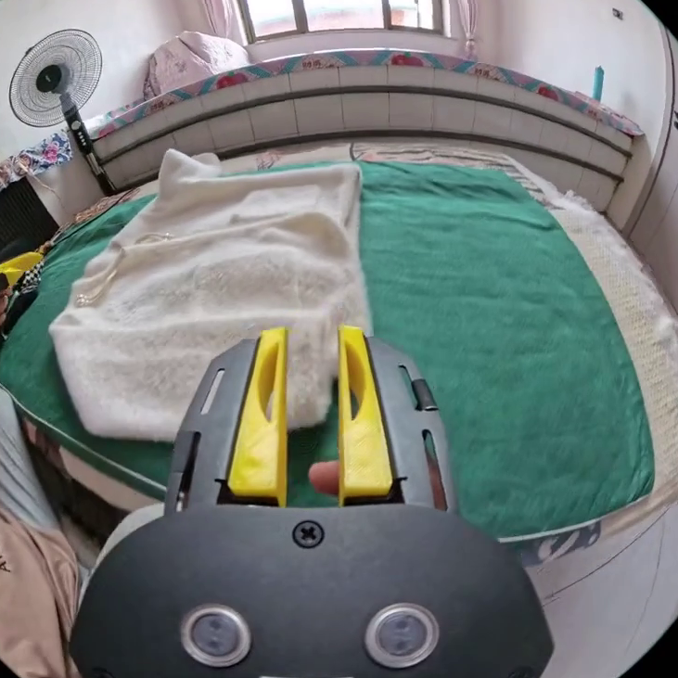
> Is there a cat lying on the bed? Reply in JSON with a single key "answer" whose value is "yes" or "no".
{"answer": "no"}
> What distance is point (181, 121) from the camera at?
~99.3 cm.
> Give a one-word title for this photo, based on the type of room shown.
Bedroom
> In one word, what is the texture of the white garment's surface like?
Fuzzy
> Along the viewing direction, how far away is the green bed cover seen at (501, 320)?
~33.3 cm.
